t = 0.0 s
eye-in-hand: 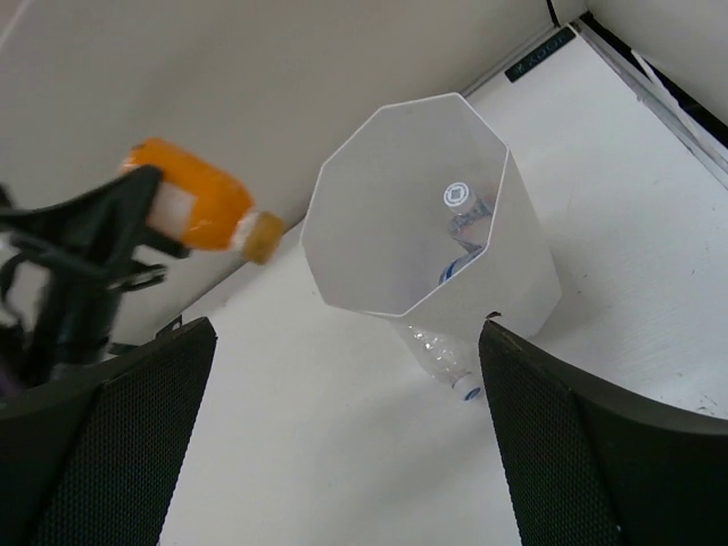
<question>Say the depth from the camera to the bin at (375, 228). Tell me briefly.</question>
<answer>The depth is 53.5cm.</answer>
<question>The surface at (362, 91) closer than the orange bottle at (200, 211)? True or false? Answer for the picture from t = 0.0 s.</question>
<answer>False</answer>
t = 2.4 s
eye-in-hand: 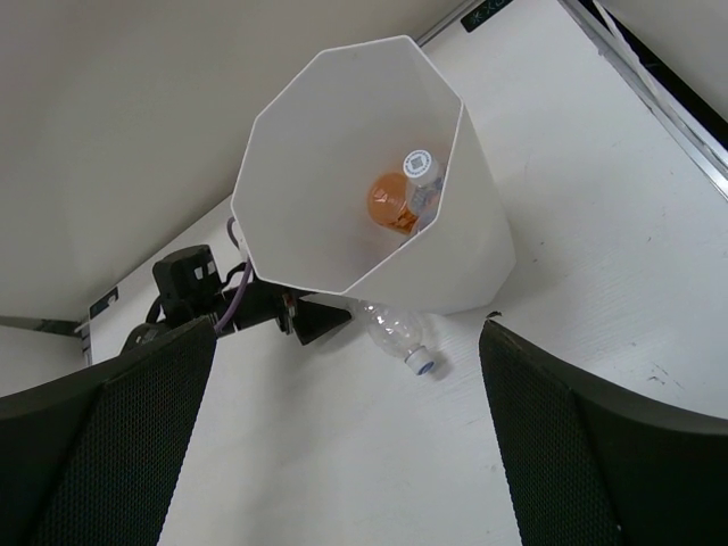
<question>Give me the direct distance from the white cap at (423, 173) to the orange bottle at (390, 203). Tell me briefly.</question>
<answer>They're about 10.5cm apart.</answer>
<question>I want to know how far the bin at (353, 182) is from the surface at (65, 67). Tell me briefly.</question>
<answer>40.6cm</answer>
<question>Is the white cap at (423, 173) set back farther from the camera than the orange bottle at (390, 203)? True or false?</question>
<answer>False</answer>
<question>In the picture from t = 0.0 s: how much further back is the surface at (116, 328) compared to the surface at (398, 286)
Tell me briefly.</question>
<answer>50.0cm, approximately.</answer>
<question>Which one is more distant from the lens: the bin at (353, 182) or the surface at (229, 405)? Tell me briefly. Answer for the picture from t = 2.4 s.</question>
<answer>The surface at (229, 405) lies farther out.</answer>
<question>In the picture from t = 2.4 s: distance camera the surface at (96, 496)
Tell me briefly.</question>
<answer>Close to 8.6cm.</answer>
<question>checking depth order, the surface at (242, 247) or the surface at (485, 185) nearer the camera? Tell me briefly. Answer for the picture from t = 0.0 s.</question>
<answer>It's the surface at (242, 247).</answer>
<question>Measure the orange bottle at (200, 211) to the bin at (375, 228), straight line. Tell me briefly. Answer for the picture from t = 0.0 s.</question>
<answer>Around 25.4cm, point to point.</answer>
